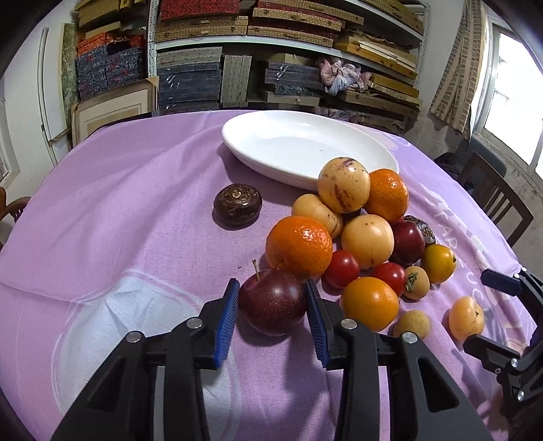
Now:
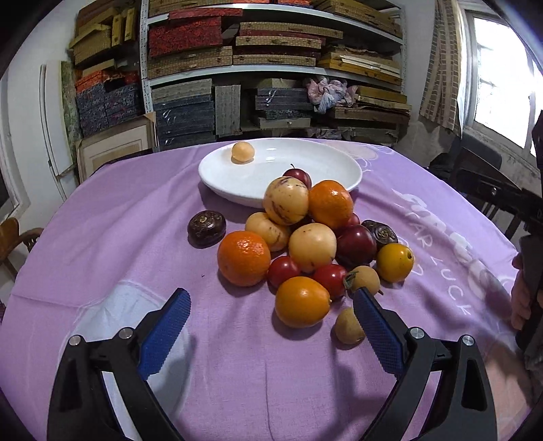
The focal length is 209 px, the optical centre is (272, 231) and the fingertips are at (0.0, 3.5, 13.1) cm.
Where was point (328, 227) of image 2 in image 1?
[385, 220]
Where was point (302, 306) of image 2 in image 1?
[376, 311]
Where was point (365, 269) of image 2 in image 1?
[420, 270]
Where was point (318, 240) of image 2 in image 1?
[380, 235]
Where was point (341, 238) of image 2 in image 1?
[396, 234]
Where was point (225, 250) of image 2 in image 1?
[281, 238]
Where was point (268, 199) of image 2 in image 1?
[329, 181]
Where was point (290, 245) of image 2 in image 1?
[347, 236]
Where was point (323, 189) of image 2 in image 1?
[385, 179]
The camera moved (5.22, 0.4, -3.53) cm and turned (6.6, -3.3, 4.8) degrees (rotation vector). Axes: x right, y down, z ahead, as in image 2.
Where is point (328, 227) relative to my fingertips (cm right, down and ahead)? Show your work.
In image 1: (385, 220)
Lens distortion: too large to triangulate
Depth ≈ 18.7 cm
Right of the camera = (x − centre x) × depth / focal length = (328 − 272) × 18.7 / 209 = 5.0 cm
Down from the camera = (y − centre y) × depth / focal length = (227 − 231) × 18.7 / 209 = -0.4 cm
From the fingertips = (right, down, depth) − fingertips = (5.0, -0.4, 18.7) − (0.0, 3.5, 13.1) = (5.0, -3.9, 5.6) cm
Is that point where the fingertips would close? no
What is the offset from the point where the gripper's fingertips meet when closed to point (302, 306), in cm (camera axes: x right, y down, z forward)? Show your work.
In image 1: (376, 311)
Lens distortion: too large to triangulate
Depth ≈ 13.2 cm
Right of the camera ≈ 2.0 cm
Down from the camera ≈ 5.0 cm
From the fingertips = (right, down, depth) − fingertips = (2.0, 5.0, 13.2) − (0.0, 3.5, 13.1) = (2.0, 1.5, 0.1) cm
Is that point where the fingertips would close? maybe
